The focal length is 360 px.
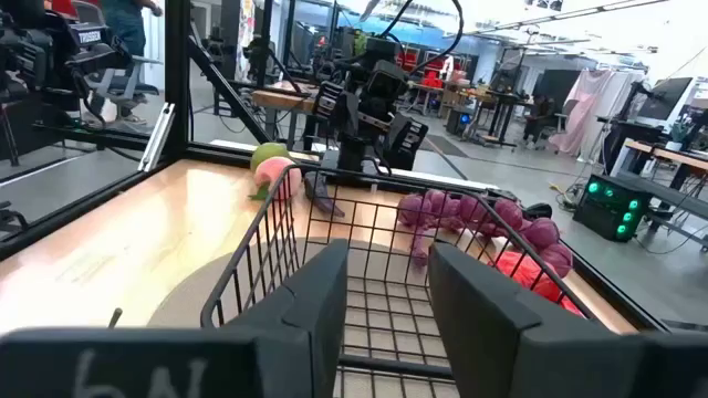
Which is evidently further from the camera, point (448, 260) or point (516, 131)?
point (516, 131)

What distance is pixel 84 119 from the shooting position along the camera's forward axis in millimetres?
763

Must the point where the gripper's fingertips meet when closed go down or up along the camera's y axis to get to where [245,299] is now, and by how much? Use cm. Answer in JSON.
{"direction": "down", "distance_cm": 8.3}

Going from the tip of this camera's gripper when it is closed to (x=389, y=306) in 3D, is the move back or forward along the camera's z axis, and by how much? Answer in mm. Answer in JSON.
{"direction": "forward", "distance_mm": 291}

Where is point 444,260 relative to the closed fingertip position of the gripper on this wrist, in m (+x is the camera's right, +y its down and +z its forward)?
(0.013, -0.003, -0.020)

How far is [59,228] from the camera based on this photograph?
1.453 feet

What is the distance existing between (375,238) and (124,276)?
1.090ft

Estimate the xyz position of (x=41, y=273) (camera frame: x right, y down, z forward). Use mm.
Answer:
(-317, 77, 355)

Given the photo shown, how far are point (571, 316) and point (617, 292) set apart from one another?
551mm

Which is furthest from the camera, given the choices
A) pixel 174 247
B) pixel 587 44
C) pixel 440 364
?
pixel 587 44

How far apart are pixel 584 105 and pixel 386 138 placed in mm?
5500

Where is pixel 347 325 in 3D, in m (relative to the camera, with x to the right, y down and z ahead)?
(-0.005, 0.131, 0.361)

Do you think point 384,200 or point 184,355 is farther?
point 384,200

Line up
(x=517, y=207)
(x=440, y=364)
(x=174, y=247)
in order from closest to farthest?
(x=440, y=364), (x=174, y=247), (x=517, y=207)

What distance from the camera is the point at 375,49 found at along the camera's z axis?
62.3 centimetres

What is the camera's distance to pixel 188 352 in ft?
0.106

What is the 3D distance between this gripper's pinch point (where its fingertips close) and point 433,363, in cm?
27.1

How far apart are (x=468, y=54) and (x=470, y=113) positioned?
0.868m

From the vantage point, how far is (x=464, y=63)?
5264 millimetres

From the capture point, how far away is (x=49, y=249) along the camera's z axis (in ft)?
1.287

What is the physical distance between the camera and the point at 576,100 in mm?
4973

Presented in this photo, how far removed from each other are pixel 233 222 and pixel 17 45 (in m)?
0.460

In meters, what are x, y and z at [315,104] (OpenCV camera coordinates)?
(-0.061, -0.157, 0.591)

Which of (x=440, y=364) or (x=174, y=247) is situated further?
(x=174, y=247)

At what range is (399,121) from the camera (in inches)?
23.34

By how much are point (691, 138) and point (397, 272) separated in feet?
13.555

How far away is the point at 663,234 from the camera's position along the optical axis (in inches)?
146.08
